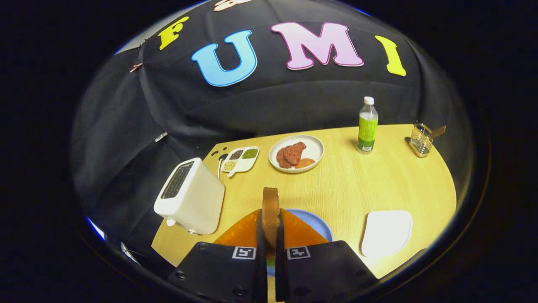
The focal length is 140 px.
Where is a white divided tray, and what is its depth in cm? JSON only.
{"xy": [243, 163], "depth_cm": 52.0}
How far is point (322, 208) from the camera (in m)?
0.310
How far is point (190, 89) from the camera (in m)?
0.557
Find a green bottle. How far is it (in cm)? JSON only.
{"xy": [368, 116], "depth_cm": 31.6}
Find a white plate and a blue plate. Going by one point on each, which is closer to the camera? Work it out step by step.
White plate: pixel (314, 150), depth: about 49.0 cm
Blue plate: pixel (312, 220), depth: about 27.5 cm
Depths: 27.5 < 49.0
Answer: blue plate
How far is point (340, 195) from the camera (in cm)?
32.1
